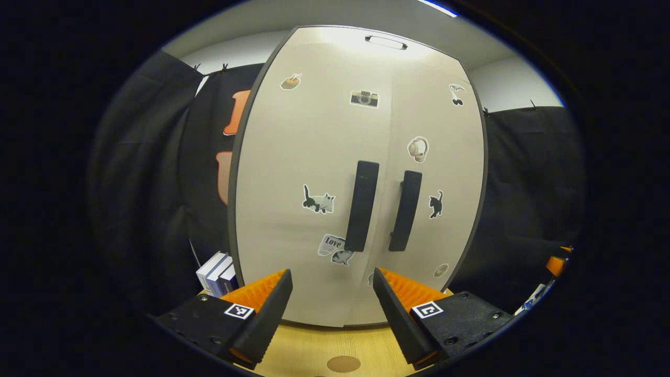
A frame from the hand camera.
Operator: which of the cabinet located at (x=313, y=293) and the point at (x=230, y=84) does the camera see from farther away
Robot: The point at (x=230, y=84), by depth.
